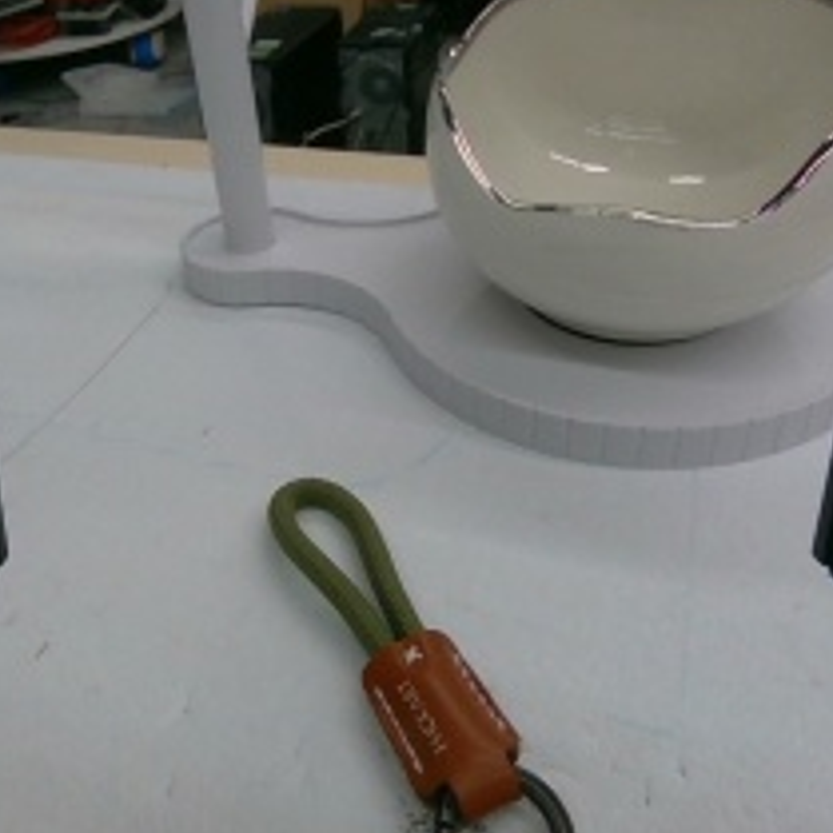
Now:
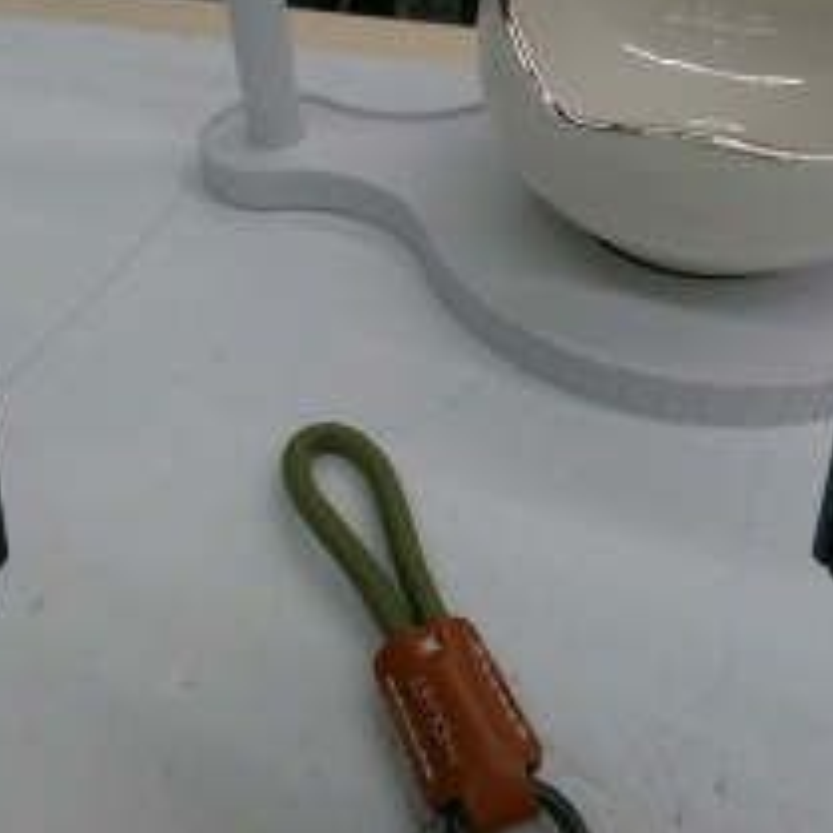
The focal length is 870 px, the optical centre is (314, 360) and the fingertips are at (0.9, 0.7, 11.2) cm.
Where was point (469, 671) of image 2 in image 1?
[449, 677]
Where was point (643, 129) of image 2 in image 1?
[570, 208]
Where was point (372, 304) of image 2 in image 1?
[344, 382]
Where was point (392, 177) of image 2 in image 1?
[358, 273]
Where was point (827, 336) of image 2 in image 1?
[744, 387]
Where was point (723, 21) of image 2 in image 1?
[632, 134]
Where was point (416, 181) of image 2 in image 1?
[379, 275]
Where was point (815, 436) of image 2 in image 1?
[746, 471]
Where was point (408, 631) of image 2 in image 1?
[391, 646]
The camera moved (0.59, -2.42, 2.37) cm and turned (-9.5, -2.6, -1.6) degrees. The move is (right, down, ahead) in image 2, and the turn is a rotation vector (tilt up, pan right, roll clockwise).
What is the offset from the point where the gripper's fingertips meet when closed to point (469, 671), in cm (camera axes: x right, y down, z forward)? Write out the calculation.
Same point in image 1: (449, 677)
Lens distortion: small
Without the rotation = (449, 677) rotated by (9.5, 2.6, 1.6) degrees = (476, 527)
Disparity in y = 527 - 671 = -144 px
Pixels from centre = 527 - 360 = 167 px
Depth = (focal length × move down - pixels from centre × move ahead) / disparity = (870 × (-2.42) - 167 × 2.37) / (-144) = (-2105.4 - 395.79) / (-144) = -2501.19 / (-144) = 17.4 cm
Right of the camera = (x - centre x) × depth / focal length = (469 - 314) × 17.4 / 870 = 3.1 cm
Down from the camera = (y - centre y) × depth / focal length = (671 - 360) × 17.4 / 870 = 6.2 cm
Offset = (right, down, depth) - fingertips = (3.1, 6.2, 17.4) - (0.9, 0.7, 11.2) = (2.2, 5.5, 6.2) cm
Between the fingers? no
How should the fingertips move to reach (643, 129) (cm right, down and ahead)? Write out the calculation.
Same point in image 1: (570, 208)
Lens distortion: small
Without the rotation = (570, 208) rotated by (9.5, 2.6, 1.6) degrees = (633, 58)
Disparity in y = 58 - 129 = -71 px
Pixels from centre = 58 - 360 = -302 px
Depth = (focal length × move down - pixels from centre × move ahead) / disparity = (870 × (-2.42) - (-302) × 2.37) / (-71) = (-2105.4 - (-715.74)) / (-71) = -1389.66 / (-71) = 19.6 cm
Right of the camera = (x - centre x) × depth / focal length = (643 - 314) × 19.6 / 870 = 7.4 cm
Down from the camera = (y - centre y) × depth / focal length = (129 - 360) × 19.6 / 870 = -5.2 cm
Offset = (right, down, depth) - fingertips = (7.4, -5.2, 19.6) - (0.9, 0.7, 11.2) = (6.5, -5.9, 8.4) cm
Between the fingers? no
